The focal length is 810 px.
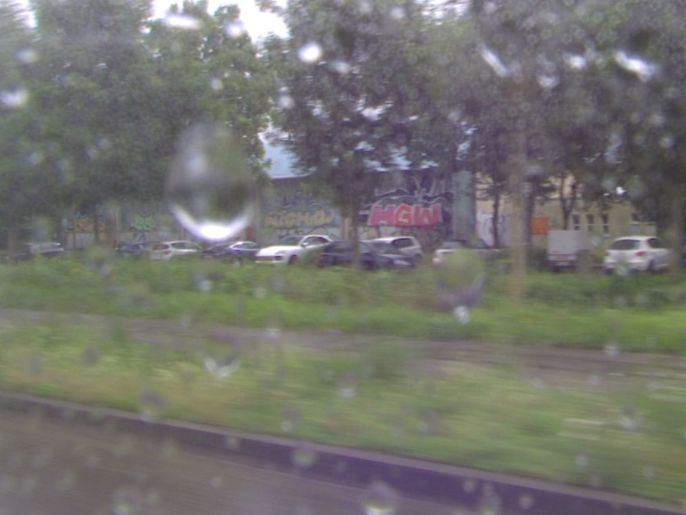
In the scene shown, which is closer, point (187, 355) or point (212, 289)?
point (187, 355)

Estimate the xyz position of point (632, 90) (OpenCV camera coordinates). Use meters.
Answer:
(5.97, -3.30, 16.13)

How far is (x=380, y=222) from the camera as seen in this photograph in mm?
47314

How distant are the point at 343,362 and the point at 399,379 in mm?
545

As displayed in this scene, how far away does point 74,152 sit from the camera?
59.5 feet

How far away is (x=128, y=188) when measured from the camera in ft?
60.7

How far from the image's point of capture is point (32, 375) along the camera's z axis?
27.6ft

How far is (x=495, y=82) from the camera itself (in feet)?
39.3

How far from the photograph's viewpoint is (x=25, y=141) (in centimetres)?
1744

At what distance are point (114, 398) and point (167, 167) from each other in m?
11.3

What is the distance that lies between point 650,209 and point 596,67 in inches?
895

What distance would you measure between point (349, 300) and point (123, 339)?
212 inches

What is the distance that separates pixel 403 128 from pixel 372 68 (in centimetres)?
177

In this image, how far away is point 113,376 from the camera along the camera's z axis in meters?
7.99

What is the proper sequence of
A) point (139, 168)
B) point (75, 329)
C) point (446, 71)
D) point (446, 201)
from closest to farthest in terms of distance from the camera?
point (75, 329) → point (446, 71) → point (139, 168) → point (446, 201)

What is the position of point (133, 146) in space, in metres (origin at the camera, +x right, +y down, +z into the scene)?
(-4.33, -2.26, 17.69)

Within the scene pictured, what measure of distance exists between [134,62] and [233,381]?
12.3 meters

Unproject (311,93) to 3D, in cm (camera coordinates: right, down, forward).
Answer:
(-83, -440, 2281)

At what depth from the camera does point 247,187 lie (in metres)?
44.8

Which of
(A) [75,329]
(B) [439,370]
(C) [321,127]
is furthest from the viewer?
(C) [321,127]

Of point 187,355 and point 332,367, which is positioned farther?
point 187,355

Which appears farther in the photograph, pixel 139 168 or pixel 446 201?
pixel 446 201

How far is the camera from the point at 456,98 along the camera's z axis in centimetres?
1161
